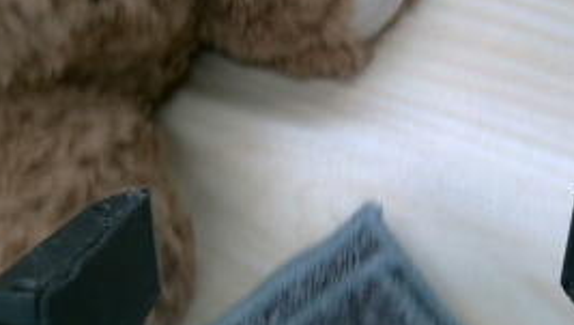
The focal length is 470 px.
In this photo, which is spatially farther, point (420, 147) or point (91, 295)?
point (420, 147)

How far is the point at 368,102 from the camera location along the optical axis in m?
0.18

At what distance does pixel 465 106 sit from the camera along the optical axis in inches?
7.00

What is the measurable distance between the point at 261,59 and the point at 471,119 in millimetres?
85

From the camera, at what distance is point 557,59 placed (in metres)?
0.18

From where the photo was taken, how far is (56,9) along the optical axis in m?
0.13

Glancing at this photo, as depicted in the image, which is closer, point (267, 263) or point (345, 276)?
point (345, 276)

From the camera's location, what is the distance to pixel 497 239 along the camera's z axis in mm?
154

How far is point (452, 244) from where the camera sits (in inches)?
6.13

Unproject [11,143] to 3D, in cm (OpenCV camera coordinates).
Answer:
(-7.6, -0.5, 13.4)

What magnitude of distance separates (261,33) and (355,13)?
0.04 meters

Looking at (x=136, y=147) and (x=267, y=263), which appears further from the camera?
(x=267, y=263)

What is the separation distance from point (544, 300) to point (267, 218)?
0.10 meters

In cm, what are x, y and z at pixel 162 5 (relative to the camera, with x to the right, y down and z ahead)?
(-4.0, -5.1, 15.6)

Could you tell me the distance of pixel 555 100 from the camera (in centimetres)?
17.3

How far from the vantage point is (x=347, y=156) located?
6.94 inches

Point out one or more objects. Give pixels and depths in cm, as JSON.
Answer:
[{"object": "bear", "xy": [80, 50], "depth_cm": 14.3}]

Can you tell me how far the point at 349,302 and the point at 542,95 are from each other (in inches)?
4.40
